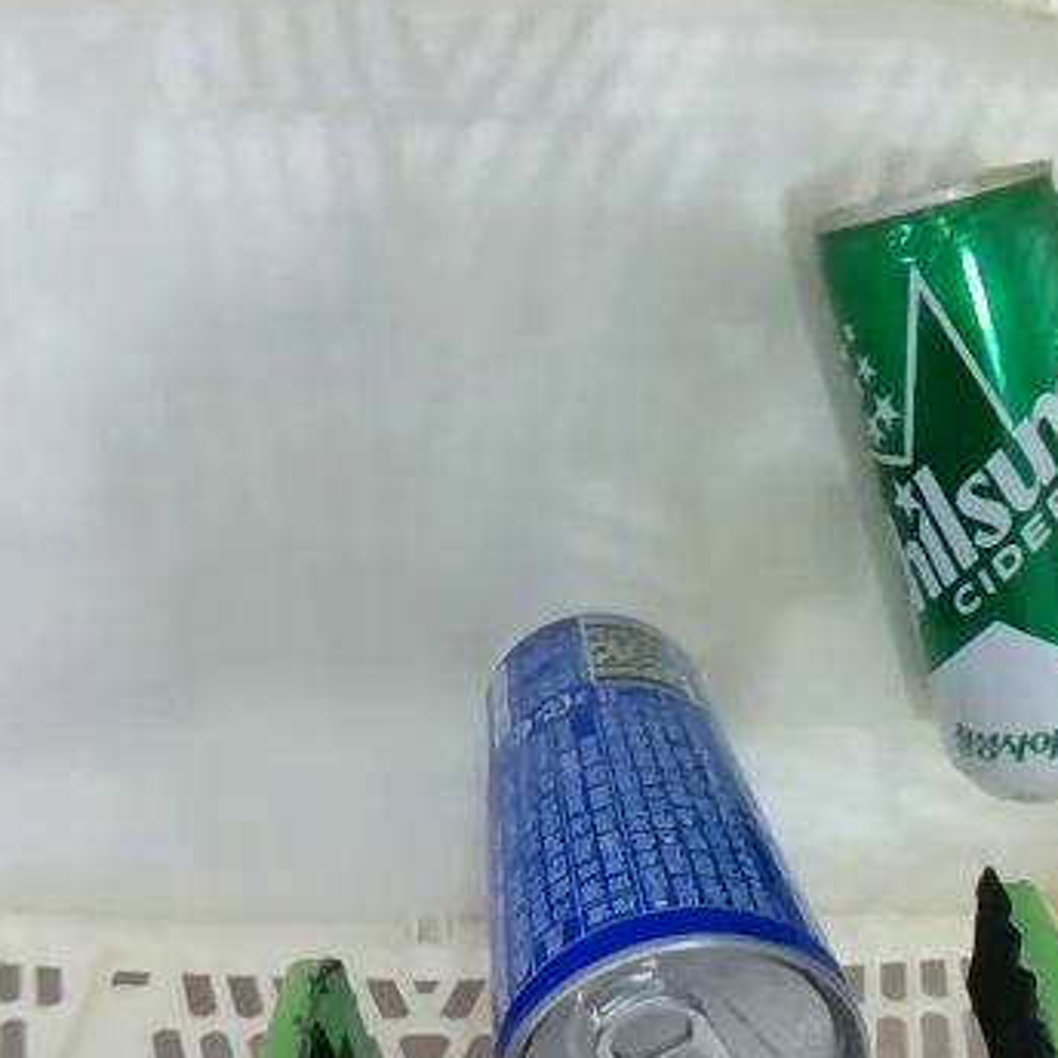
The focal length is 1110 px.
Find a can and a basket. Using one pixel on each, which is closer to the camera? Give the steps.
Can: at (678, 1010), depth ~ 14.4 cm
Basket: at (192, 309), depth ~ 22.4 cm
Depths: 14.4 < 22.4
Closer to the camera: can
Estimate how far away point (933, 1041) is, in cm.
24.6
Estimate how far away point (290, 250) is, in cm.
22.2
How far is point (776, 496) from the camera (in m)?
0.25
